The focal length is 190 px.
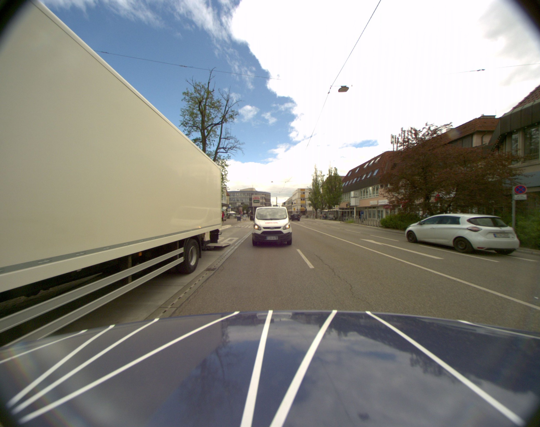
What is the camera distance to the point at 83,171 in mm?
2108

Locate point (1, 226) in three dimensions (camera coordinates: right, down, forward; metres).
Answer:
(-2.09, 0.08, 1.47)

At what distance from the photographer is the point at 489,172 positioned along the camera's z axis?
10.1 metres

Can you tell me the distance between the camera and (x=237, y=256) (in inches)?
303

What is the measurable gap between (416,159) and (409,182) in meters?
4.49

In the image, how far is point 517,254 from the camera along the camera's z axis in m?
5.74

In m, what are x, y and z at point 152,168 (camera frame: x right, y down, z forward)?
(-2.10, -0.83, 3.36)

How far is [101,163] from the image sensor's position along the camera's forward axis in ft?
7.69

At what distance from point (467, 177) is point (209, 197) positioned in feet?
49.4

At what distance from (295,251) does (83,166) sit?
24.3 feet

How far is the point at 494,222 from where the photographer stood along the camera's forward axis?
21.1 feet

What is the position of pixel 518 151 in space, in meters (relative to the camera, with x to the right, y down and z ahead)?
(16.24, -4.18, 12.46)

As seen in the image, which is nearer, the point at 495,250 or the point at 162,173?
the point at 162,173

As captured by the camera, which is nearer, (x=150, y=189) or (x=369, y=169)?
(x=150, y=189)

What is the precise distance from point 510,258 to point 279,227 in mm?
7844

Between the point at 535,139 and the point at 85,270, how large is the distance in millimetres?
24829

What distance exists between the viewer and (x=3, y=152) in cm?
149

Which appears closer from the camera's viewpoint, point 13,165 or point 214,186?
point 13,165

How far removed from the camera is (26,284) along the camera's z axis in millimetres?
1593

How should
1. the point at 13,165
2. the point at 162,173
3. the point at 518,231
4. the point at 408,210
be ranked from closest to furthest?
the point at 13,165 < the point at 162,173 < the point at 518,231 < the point at 408,210

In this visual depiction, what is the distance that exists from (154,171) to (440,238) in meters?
10.7

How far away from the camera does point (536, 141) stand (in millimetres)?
13668

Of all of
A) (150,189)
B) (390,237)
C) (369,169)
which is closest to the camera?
(150,189)
